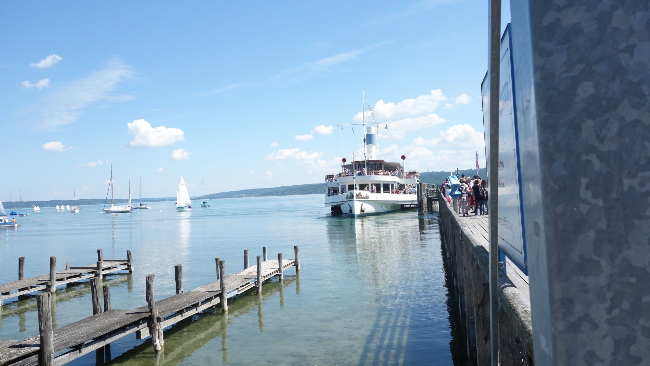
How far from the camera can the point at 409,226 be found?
1330 inches

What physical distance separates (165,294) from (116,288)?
3.77 metres

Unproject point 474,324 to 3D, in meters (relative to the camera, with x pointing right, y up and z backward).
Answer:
(2.52, -2.39, -7.28)

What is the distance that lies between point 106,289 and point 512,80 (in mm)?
11058

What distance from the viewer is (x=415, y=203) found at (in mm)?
52906

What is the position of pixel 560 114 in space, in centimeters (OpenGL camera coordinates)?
(38, 11, -70)

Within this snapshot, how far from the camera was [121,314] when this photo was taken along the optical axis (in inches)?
401

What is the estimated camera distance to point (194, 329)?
11.6 metres

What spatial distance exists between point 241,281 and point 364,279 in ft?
15.4

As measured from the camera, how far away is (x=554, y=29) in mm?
720

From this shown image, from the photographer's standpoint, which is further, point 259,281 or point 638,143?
point 259,281

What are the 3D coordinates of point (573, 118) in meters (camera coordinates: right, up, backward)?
(0.40, 0.10, -0.70)

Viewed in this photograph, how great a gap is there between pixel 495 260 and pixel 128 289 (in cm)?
1953

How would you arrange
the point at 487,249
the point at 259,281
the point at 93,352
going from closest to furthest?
the point at 487,249, the point at 93,352, the point at 259,281

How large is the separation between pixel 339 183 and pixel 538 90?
1944 inches

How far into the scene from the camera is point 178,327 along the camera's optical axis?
464 inches

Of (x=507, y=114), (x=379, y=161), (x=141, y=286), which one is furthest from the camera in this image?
(x=379, y=161)

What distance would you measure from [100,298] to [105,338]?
2.30 metres

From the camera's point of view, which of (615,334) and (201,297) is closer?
(615,334)

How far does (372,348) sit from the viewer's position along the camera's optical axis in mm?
9422

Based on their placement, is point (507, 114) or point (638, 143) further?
point (507, 114)

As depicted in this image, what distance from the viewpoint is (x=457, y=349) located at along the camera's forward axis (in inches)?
360

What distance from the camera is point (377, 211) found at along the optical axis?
4738 cm
